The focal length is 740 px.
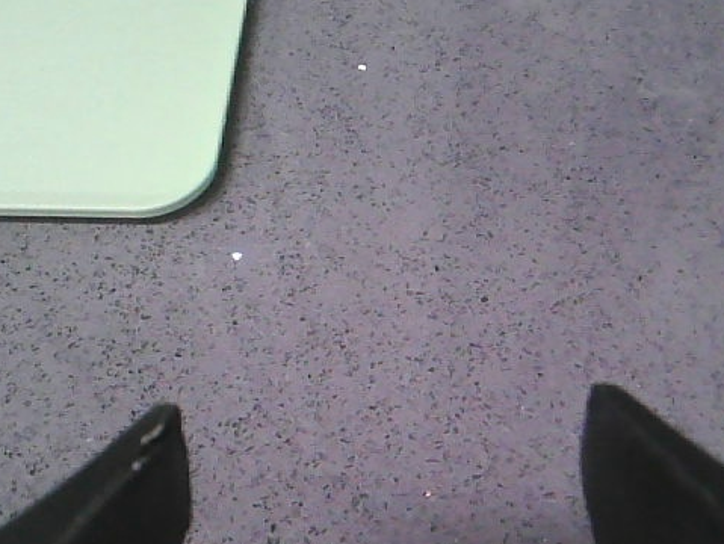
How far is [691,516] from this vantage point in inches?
3.16

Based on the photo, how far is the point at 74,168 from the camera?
1.248 feet

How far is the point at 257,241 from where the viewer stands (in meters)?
0.357

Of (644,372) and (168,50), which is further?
(168,50)

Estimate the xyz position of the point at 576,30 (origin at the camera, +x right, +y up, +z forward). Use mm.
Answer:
(129, 145, 442)

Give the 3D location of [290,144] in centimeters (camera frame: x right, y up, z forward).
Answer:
(-3.8, 6.8, 39.2)

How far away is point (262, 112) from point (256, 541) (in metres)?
0.225

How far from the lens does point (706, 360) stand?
1.047ft

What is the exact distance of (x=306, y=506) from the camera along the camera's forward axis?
0.287 metres

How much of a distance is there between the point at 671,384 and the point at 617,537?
23.2cm

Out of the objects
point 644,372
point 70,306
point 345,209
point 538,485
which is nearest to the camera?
point 538,485

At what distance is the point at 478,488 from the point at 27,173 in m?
0.266

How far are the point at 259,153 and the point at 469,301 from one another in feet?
0.451

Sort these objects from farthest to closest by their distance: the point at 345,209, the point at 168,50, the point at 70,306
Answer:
1. the point at 168,50
2. the point at 345,209
3. the point at 70,306

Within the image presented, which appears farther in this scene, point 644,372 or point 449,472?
point 644,372

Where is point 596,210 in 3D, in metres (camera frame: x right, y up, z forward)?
(0.116, 0.030, 0.365)

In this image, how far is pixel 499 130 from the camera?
39.7 cm

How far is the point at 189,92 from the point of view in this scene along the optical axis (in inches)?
16.12

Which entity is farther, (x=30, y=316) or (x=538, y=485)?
(x=30, y=316)

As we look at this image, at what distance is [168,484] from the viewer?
103mm

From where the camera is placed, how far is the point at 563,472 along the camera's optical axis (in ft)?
0.962

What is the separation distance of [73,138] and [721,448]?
33.8 centimetres

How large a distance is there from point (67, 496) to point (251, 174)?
0.303m
